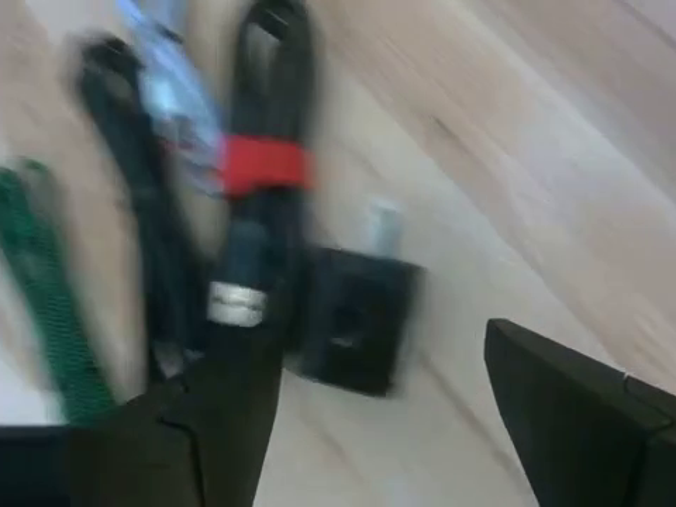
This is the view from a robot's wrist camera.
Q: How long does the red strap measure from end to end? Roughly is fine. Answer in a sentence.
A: Taking its longest dimension, the red strap measures about 1 inch.
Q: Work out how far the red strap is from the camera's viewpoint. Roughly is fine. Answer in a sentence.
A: The camera is separated from the red strap by 6 inches.
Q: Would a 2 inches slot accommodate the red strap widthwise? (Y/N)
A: Y
